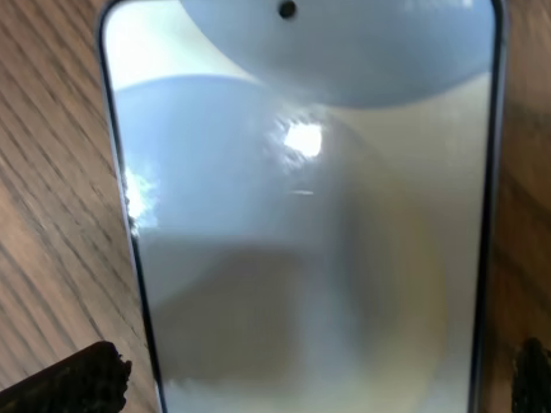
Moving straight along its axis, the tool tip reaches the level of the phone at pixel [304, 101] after 0.008 m.
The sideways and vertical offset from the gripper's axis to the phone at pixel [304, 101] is 0.003 m left and 0.058 m up.
